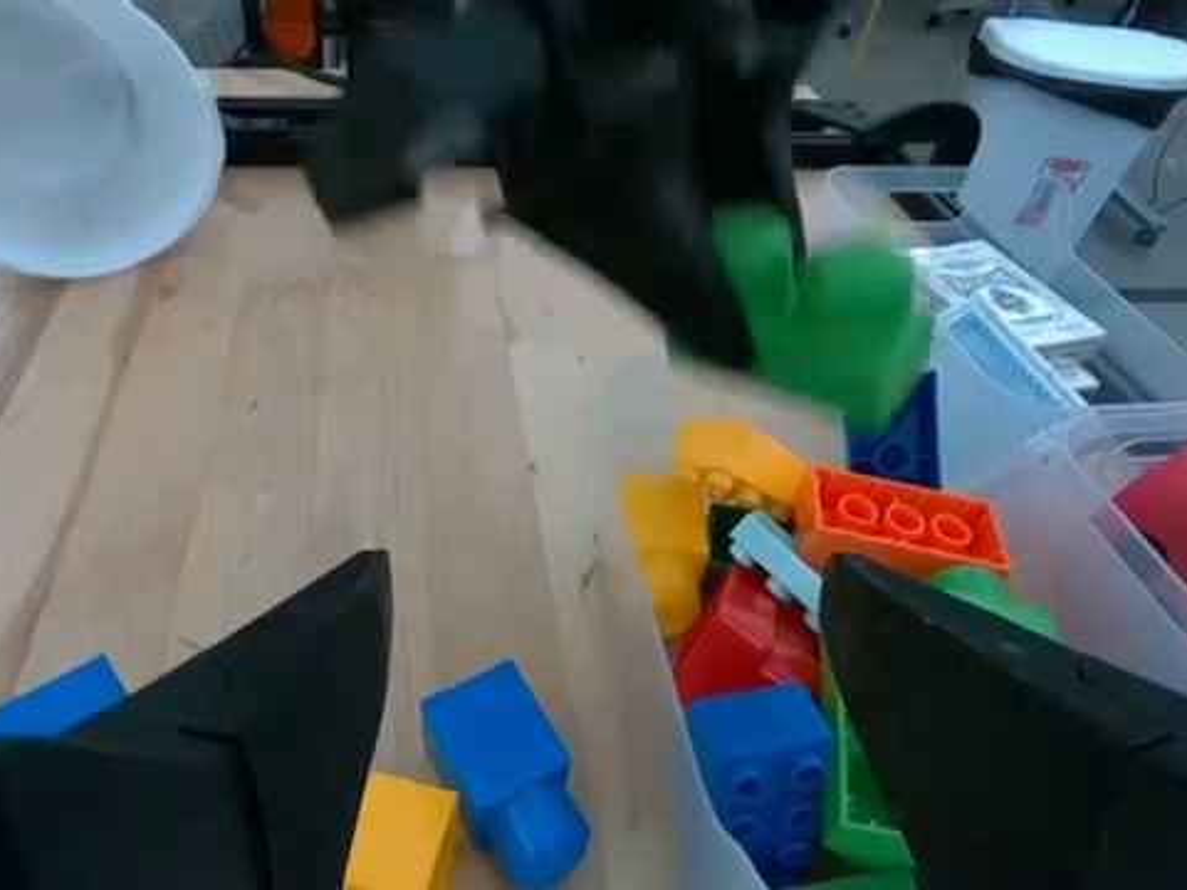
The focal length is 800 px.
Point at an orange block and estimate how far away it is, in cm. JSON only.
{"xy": [926, 530], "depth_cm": 27.0}
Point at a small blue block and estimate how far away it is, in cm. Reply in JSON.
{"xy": [893, 456], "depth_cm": 29.6}
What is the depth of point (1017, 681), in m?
0.069
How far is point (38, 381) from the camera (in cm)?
37.3
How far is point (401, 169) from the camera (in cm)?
15.5
